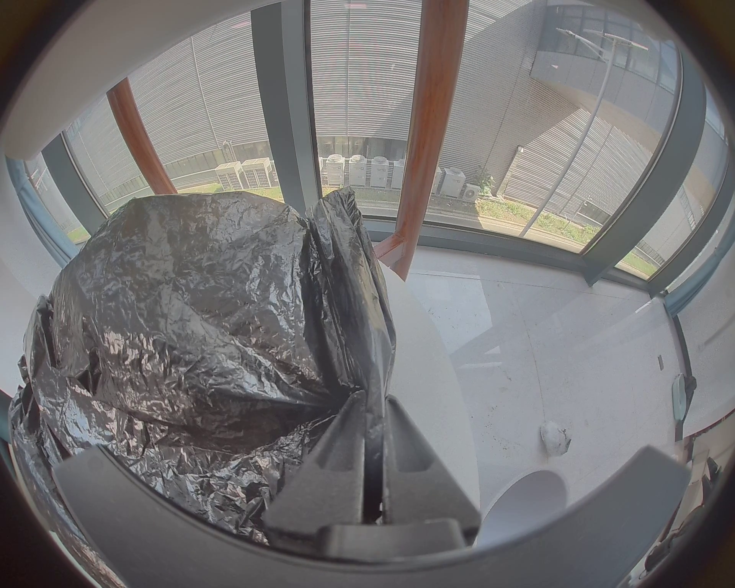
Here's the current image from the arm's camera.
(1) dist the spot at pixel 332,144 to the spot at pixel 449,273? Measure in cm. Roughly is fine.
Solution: Around 58 centimeters, point to point.
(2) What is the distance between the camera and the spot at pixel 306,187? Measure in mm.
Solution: Somewhere near 513 millimeters.
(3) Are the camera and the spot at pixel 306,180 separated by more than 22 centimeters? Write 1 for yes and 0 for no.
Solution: 1
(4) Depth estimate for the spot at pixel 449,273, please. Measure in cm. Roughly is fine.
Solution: About 69 centimeters.
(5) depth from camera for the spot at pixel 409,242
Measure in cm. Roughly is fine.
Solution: 22 centimeters.
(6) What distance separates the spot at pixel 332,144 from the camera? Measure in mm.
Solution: Looks like 517 millimeters.
